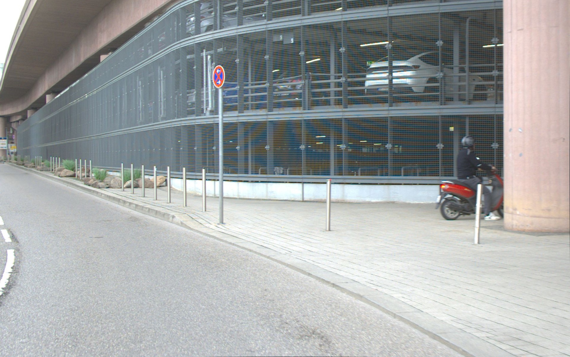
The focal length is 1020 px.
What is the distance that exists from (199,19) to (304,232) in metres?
16.7

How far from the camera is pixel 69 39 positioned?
259ft

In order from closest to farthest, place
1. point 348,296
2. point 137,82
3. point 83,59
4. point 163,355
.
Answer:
point 163,355, point 348,296, point 137,82, point 83,59

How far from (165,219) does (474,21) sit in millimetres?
9476

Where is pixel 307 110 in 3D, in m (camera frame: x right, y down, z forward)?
(0.69, -1.81, 28.72)

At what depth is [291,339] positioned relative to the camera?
8.08 meters

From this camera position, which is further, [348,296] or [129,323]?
[348,296]

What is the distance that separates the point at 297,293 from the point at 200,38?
23387 millimetres

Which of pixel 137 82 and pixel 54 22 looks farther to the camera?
pixel 54 22

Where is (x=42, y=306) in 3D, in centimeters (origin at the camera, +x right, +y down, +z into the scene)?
(-237, 128, 1000)

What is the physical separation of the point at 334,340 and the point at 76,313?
276cm

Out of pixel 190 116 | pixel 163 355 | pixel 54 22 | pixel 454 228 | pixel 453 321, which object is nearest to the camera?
pixel 163 355

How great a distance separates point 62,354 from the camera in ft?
24.7

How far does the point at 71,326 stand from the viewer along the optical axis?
882 cm

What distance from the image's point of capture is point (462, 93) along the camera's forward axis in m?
29.0

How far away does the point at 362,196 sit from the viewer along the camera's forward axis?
27.4 metres

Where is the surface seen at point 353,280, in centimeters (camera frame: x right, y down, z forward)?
(78, 116, 1130)

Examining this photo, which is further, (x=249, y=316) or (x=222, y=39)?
(x=222, y=39)

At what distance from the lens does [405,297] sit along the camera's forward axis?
10023 millimetres

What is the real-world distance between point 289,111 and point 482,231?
41.1ft

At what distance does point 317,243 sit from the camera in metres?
15.7

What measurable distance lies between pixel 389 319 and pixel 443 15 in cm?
1854

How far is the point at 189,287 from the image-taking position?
11.2 metres
